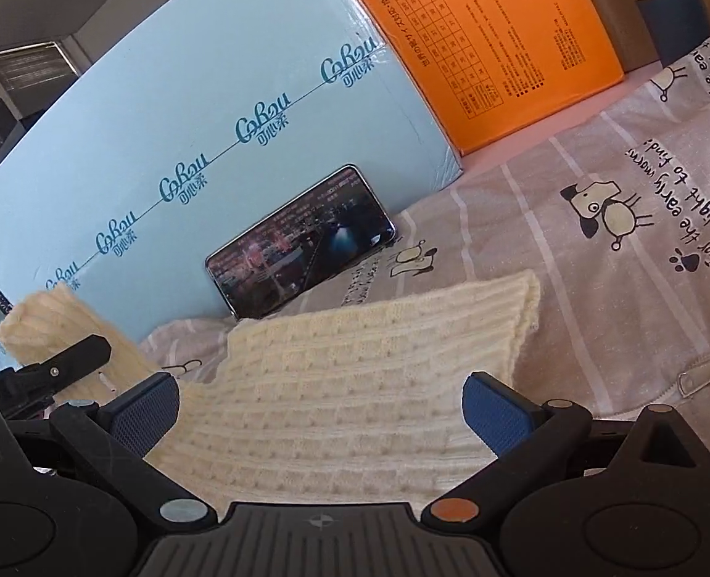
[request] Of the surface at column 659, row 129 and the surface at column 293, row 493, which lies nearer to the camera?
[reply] The surface at column 293, row 493
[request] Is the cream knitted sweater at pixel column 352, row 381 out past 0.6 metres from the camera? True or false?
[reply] False
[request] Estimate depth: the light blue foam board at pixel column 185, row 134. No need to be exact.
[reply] 0.35 metres
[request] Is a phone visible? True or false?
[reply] True
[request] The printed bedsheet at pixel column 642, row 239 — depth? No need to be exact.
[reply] 0.19 metres
